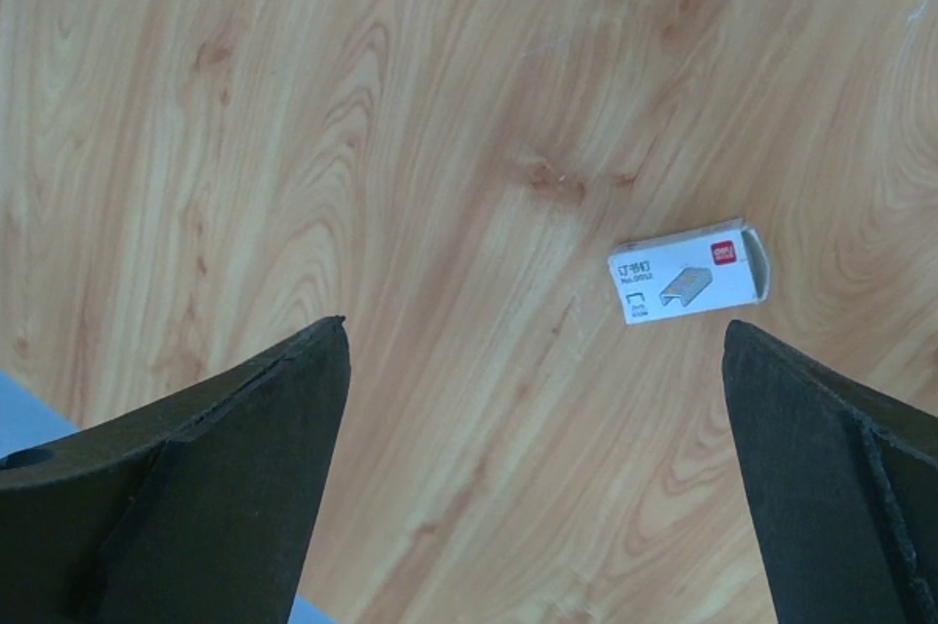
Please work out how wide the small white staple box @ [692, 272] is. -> 0.031 metres
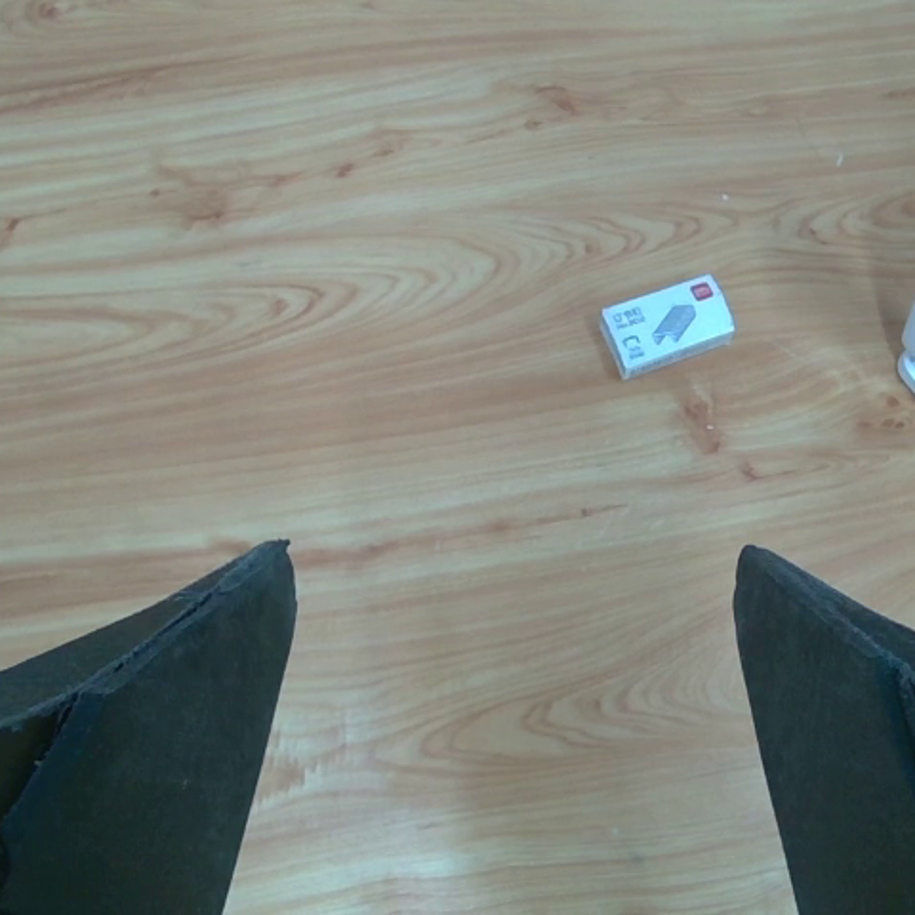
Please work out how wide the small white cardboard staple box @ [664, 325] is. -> 0.032 metres
